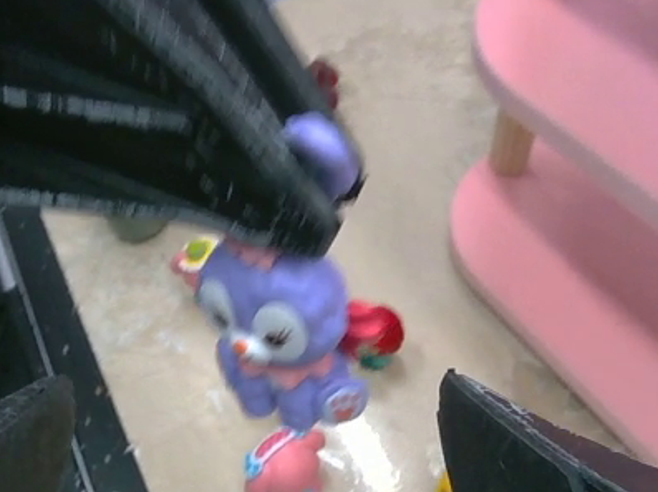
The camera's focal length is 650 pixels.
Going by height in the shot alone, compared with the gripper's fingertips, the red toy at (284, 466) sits lower.
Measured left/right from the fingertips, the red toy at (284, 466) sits 1.6 cm right.
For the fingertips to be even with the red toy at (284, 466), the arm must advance 9.3 cm.
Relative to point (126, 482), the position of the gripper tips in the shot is higher.
